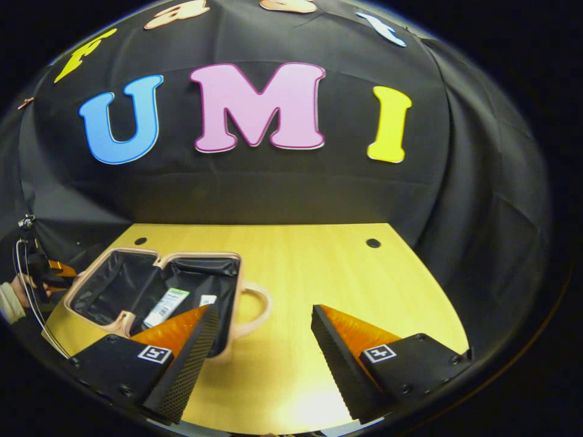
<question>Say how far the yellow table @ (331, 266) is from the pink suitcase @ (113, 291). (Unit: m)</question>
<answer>Roughly 0.613 meters.</answer>
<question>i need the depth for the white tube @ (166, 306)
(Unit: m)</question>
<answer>About 0.329 meters from the camera.</answer>
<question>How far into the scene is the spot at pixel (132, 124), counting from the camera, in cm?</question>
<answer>36.7 centimeters from the camera.</answer>
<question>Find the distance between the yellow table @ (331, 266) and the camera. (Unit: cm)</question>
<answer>Estimated at 55.0 centimeters.</answer>
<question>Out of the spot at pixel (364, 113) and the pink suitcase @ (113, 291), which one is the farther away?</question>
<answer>The spot at pixel (364, 113) is the more distant one.</answer>
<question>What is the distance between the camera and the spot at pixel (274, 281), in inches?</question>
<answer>Roughly 19.1 inches from the viewpoint.</answer>
